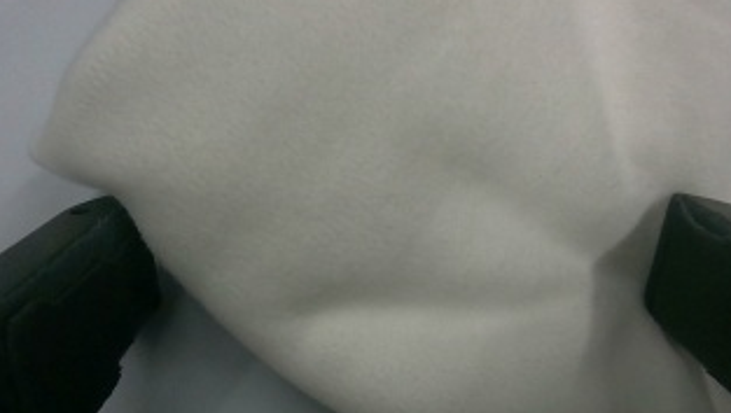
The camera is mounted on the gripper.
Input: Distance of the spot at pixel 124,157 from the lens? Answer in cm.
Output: Depth: 6.4 cm.
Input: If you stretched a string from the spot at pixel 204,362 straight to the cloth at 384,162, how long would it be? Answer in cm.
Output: Best guess: 4.6 cm.
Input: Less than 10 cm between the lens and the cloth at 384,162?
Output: yes
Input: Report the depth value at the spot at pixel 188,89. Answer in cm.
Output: I'd say 6.6 cm.
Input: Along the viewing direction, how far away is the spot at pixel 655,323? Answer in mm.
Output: Roughly 84 mm from the viewpoint.
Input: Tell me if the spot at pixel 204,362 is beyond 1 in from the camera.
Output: yes
